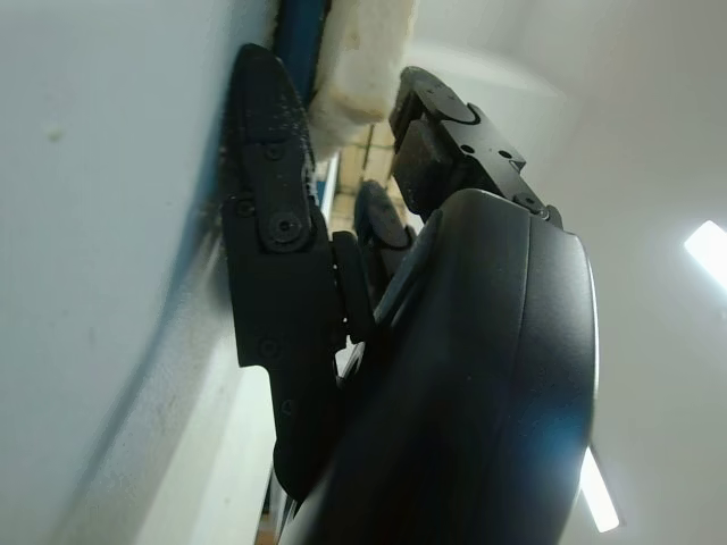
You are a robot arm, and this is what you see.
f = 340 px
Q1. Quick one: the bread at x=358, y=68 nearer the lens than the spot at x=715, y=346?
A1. yes

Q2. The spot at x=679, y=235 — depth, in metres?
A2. I'd say 2.019 metres.

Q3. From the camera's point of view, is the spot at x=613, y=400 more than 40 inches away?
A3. yes

